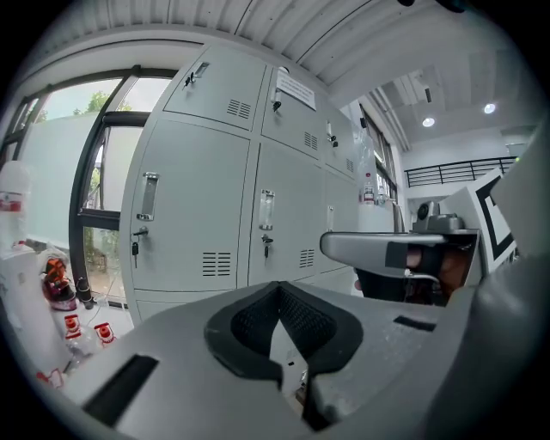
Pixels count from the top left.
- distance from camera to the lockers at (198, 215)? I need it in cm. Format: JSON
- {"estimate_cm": 27.6}
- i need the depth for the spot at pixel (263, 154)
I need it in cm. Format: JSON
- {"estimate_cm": 35.9}
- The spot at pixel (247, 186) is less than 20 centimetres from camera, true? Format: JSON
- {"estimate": false}
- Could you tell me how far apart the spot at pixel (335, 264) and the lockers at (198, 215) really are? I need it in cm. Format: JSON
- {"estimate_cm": 54.6}
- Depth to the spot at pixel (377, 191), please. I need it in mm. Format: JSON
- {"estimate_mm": 822}
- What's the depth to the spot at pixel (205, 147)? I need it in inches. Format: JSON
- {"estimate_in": 11.0}
